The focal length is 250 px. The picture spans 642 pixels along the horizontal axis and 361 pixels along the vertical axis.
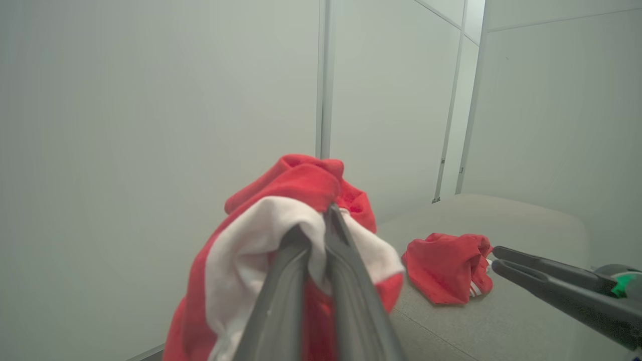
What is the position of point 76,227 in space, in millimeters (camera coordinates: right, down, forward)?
(-492, 107, 479)

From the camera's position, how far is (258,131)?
28.26 inches

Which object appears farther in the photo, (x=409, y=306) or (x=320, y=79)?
(x=320, y=79)

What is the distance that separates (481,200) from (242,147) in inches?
40.26

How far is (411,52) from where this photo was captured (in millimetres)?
1116

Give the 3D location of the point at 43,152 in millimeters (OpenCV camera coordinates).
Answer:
(-504, -41, 424)

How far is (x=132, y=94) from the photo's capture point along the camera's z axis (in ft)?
1.639

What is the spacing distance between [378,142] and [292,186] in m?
1.072

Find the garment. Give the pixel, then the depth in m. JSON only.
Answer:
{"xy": [281, 230], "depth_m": 0.076}

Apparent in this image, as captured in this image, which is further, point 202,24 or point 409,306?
point 202,24

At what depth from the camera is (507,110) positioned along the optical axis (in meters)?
1.170

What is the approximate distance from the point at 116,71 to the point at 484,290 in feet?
2.695

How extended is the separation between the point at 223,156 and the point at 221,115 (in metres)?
0.109

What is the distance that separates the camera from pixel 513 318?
41.0 centimetres

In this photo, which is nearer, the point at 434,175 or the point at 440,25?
the point at 440,25

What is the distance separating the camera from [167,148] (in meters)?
0.567

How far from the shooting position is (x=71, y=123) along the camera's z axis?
1.456 ft

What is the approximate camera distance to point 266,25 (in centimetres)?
65.7
